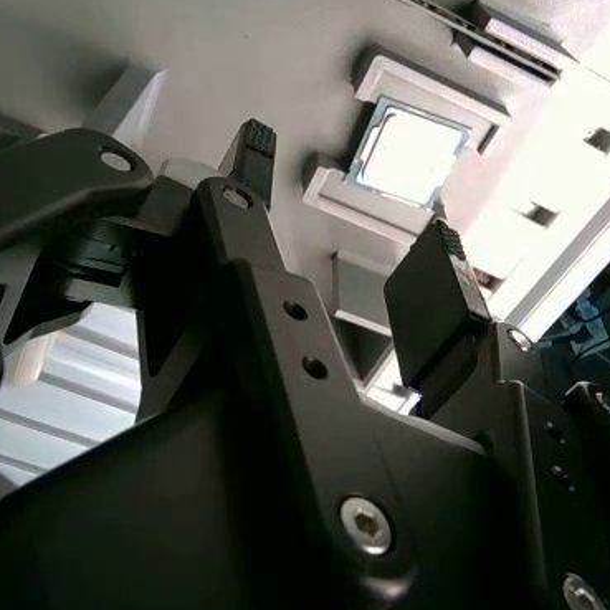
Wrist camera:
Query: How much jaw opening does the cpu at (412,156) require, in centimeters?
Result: Something like 4 cm.
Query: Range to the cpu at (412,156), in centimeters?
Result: Maybe 25 cm.
